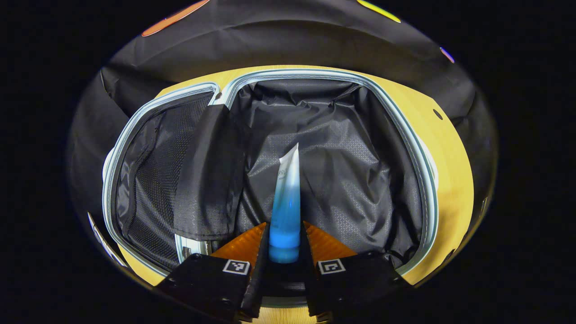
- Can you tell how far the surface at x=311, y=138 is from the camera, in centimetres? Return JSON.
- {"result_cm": 19.4}
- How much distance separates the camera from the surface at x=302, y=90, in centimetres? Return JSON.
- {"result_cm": 19.6}
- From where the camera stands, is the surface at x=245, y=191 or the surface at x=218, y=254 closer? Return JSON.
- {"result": "surface at x=218, y=254"}
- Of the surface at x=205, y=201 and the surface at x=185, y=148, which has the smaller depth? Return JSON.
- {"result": "surface at x=205, y=201"}
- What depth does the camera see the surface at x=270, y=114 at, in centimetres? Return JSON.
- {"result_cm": 21.1}
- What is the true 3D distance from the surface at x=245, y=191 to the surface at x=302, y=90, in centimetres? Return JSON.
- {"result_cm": 18.6}
